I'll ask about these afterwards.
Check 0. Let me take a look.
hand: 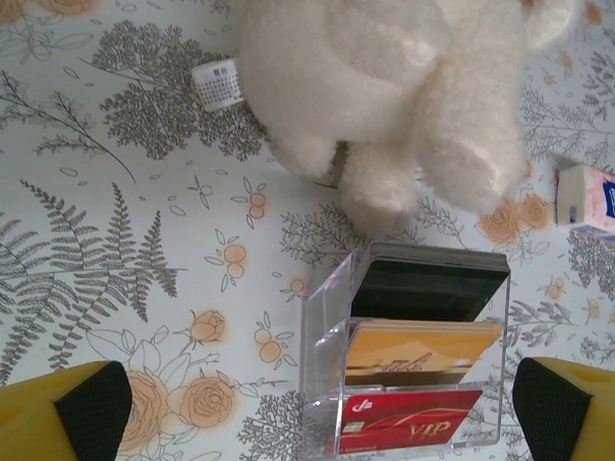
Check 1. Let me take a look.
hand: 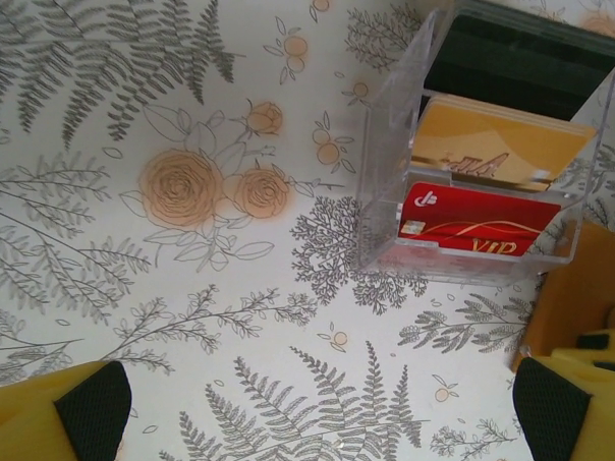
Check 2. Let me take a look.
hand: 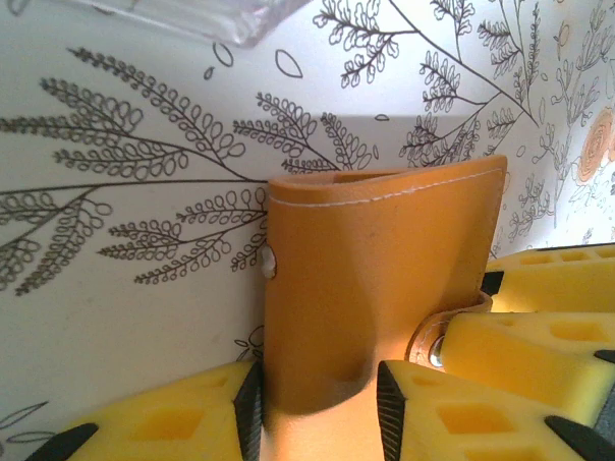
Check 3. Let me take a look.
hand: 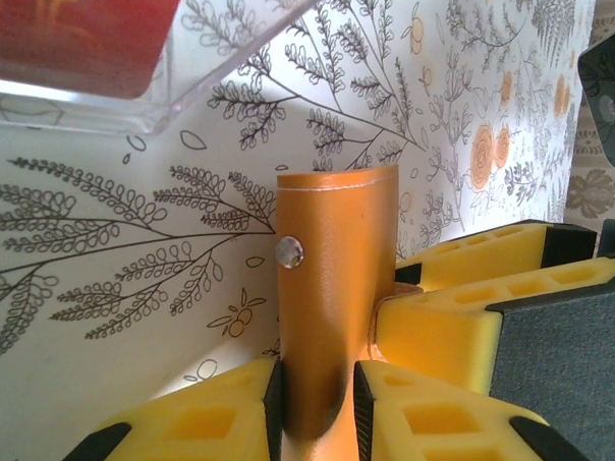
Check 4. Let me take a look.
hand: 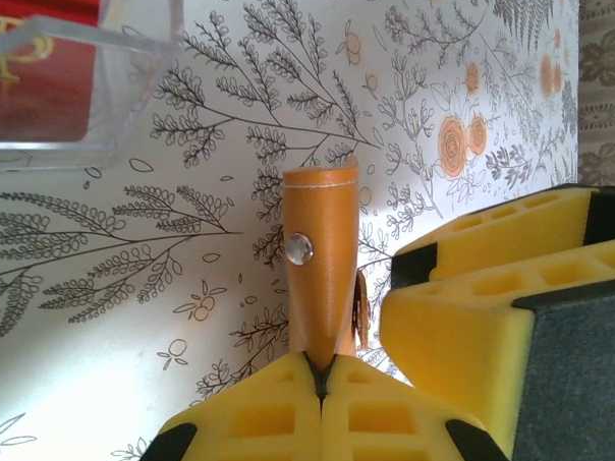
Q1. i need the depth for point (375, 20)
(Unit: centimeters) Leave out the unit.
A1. 19.0

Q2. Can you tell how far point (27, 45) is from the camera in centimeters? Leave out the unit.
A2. 7.3

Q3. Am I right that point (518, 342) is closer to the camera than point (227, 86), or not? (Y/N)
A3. Y

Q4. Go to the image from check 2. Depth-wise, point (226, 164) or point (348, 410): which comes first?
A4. point (226, 164)

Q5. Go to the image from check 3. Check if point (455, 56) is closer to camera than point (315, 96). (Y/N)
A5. N

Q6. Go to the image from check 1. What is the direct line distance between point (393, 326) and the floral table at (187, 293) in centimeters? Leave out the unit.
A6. 11.5

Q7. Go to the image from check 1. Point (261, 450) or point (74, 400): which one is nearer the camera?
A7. point (74, 400)

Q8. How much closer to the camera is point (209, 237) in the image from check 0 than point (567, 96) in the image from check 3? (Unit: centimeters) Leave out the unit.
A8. 17.6

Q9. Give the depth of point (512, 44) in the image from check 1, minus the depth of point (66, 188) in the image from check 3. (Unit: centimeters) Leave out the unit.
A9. 9.5

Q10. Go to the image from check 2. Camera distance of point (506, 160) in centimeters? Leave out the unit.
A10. 10.7

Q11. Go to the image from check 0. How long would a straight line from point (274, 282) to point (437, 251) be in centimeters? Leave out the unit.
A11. 9.8

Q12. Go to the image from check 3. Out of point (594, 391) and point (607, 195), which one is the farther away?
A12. point (607, 195)

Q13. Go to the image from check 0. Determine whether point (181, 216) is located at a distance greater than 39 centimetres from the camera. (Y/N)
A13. N

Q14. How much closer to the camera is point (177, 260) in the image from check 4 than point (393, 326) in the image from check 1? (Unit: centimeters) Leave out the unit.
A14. 10.1

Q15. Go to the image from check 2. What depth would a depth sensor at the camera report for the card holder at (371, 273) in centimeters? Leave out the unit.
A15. 8.3

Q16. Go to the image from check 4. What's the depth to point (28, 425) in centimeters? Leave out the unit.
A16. 10.0

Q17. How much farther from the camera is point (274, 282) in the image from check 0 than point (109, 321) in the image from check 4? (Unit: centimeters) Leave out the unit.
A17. 13.0

